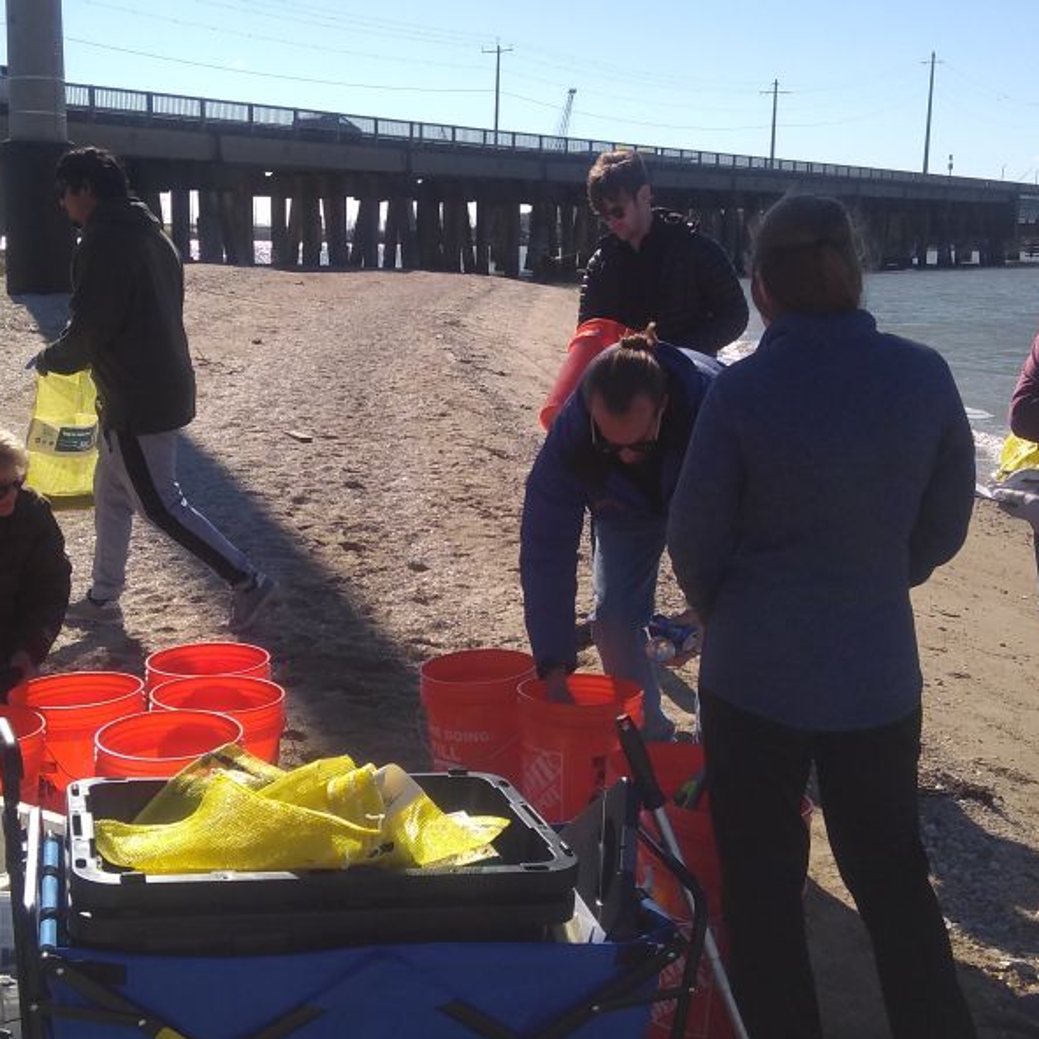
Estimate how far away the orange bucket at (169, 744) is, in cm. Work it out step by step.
Opposite edges: (94, 742), (241, 742)
Physical size ≈ 38.5 cm
Size in pixels = 241 - 94 = 147 px
Focal length ≈ 1480 px
Depth = focal length · physical size / size in pixels = 1480 · 38.5 / 147 = 387.6 cm
